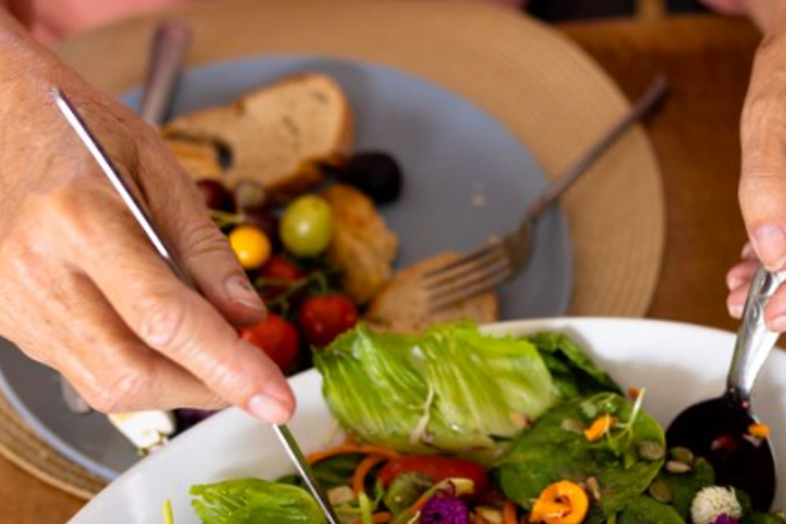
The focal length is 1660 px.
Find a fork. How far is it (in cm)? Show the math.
Location: (521, 237)
Edges: (434, 310), (668, 83)
Span in the image = sqrt((668 - 434)**2 + (310 - 83)**2) = 326 px
Actual span ~ 14.5 cm
Distance = focal length * actual span / span in the image = 1660 * 14.5 / 326 = 73.8 cm
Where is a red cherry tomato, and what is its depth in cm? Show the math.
Location: (436, 471)
Edges: (382, 467), (486, 475)
Span in the image = sqrt((486 - 382)**2 + (475 - 467)**2) = 104 px
Actual span ~ 3.9 cm
Distance = focal length * actual span / span in the image = 1660 * 3.9 / 104 = 62.2 cm
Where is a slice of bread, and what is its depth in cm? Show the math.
Location: (273, 133)
Edges: (165, 139), (351, 122)
Span in the image = sqrt((351 - 165)**2 + (139 - 122)**2) = 187 px
Actual span ~ 8.9 cm
Distance = focal length * actual span / span in the image = 1660 * 8.9 / 187 = 79.0 cm
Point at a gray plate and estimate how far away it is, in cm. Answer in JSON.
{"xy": [425, 216], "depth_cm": 78.0}
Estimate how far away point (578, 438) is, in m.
0.62
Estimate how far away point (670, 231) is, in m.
0.77
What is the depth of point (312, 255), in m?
0.75
